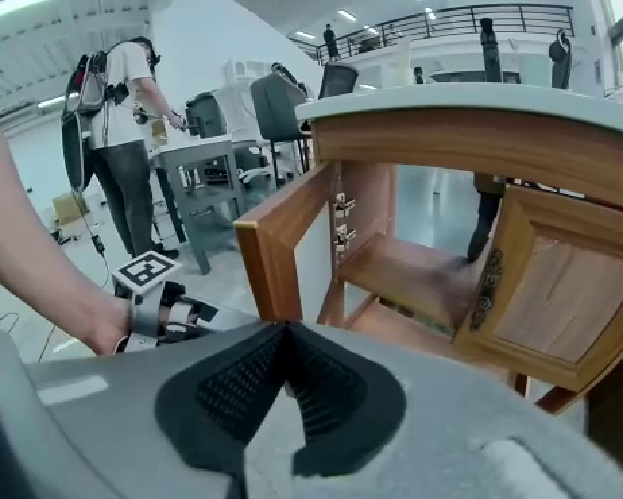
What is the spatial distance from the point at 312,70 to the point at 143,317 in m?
5.514

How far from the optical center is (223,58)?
2.214 meters

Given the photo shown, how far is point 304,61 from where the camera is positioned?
347.1cm

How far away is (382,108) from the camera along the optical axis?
214 mm

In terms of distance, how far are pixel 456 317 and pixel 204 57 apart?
3818 millimetres

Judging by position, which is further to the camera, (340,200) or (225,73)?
(225,73)

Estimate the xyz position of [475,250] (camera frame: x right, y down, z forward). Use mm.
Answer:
(385, 11, 424)

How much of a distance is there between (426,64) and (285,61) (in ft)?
13.566

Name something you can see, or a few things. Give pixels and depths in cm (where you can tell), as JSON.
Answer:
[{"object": "countertop", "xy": [506, 99]}, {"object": "shelf", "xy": [414, 277], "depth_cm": 43.4}, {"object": "open door", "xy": [285, 244]}, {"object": "person", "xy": [119, 140]}]

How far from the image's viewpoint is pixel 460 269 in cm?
43.8

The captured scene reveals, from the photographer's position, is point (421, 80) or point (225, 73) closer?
point (225, 73)

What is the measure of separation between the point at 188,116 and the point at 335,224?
94.51 inches

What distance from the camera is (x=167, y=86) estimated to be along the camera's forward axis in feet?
5.031

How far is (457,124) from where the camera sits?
7.12 inches

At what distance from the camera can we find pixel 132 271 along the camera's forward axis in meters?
0.196

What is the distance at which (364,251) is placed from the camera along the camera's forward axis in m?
0.532

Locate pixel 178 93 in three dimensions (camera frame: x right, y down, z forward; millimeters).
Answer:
(-1540, -1817, 1690)

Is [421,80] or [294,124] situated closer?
[294,124]
